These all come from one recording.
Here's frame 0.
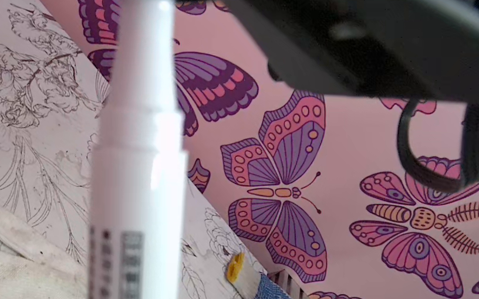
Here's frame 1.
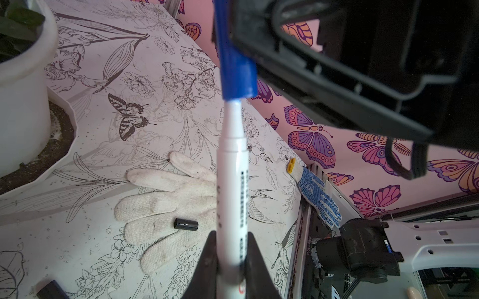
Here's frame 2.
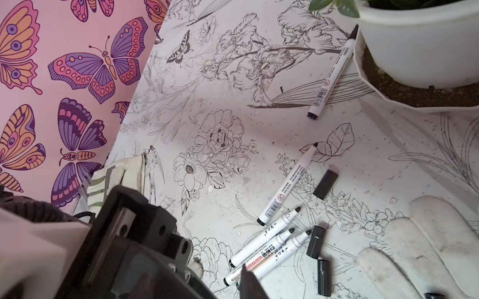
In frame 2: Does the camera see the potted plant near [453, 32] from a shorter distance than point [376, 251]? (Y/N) Y
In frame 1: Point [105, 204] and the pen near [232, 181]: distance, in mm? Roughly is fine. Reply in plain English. The distance separating point [105, 204] and the pen near [232, 181] is roughly 233 millimeters.
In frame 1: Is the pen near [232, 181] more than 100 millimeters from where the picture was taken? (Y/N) N
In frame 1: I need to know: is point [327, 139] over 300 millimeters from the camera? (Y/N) Y
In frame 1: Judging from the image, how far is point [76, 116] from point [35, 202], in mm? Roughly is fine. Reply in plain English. The real-world distance between point [76, 116] and point [35, 202] is approximately 119 millimeters.
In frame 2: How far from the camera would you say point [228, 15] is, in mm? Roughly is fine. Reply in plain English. The camera sees point [228, 15] at a depth of 498 millimeters.
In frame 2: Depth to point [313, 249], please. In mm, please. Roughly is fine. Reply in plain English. The distance from the camera to point [313, 249] is 302 millimeters.
